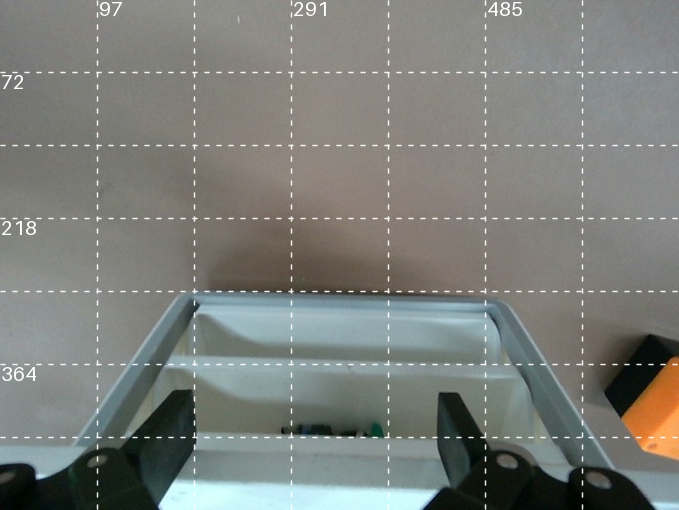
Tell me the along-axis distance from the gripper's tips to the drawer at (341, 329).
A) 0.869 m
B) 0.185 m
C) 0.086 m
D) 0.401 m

B

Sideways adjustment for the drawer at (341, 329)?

0.008 m to the right

